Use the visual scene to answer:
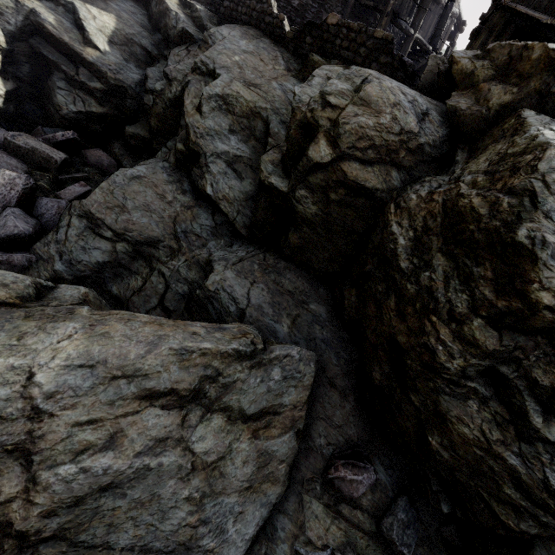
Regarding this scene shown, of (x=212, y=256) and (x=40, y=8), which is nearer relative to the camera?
(x=212, y=256)

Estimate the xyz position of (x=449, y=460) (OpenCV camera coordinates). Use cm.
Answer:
(199, 212, 320)

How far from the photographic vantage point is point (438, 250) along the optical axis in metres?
3.27

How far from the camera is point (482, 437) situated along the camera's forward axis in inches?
116

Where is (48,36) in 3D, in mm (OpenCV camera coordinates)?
(-6089, -6412, 7395)

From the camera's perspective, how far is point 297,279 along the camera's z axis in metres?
5.02

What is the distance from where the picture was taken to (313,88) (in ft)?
16.0

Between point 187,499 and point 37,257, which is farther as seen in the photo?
point 37,257

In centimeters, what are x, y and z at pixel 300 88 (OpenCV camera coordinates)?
(40, -325, 478)

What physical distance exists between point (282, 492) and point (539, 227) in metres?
4.04

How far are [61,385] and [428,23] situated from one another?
23833mm

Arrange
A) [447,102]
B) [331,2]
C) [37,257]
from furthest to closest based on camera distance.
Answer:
[331,2]
[37,257]
[447,102]

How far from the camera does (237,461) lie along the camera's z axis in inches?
124

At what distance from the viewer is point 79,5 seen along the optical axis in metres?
7.54

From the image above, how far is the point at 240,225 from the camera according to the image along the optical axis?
5.68m

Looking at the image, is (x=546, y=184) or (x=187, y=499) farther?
(x=187, y=499)

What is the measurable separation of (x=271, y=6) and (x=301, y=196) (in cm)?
673

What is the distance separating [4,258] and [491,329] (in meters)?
7.80

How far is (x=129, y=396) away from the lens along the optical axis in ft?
8.61

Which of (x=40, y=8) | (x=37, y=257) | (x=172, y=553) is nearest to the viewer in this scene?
(x=172, y=553)

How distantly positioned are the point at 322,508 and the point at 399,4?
20866 mm

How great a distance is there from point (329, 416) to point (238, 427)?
1.57 m

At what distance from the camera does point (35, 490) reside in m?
2.26
